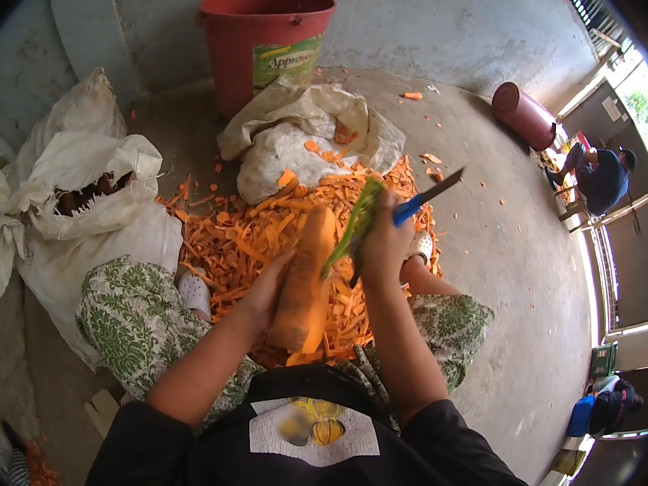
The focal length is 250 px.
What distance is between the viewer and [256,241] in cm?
66.0

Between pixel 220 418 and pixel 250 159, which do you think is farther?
pixel 250 159

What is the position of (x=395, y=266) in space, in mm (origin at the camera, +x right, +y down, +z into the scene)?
(77, 25, 261)

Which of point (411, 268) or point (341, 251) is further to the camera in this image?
point (411, 268)

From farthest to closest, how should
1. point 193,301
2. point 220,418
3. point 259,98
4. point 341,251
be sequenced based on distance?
point 259,98, point 193,301, point 220,418, point 341,251

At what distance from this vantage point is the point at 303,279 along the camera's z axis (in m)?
0.297

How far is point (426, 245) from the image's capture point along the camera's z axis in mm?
849

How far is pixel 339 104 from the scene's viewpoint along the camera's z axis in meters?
0.816

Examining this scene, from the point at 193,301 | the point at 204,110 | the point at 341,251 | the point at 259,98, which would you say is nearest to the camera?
the point at 341,251

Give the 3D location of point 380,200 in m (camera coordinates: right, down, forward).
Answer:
(0.062, -0.046, 0.267)

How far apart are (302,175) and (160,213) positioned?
16.36 inches

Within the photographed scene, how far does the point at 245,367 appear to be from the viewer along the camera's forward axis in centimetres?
36.9

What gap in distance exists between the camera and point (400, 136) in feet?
2.609

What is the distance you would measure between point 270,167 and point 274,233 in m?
0.206

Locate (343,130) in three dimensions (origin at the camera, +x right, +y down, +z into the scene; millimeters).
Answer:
(77, -433, 897)

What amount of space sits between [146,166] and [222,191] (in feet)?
1.623

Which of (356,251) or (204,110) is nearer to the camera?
(356,251)

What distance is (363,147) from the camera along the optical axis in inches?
34.76

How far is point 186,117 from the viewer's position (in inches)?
33.06

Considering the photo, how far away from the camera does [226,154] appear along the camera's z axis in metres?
0.767

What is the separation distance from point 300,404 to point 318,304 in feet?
0.425

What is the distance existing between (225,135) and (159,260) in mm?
515

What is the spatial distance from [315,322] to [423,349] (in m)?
0.138
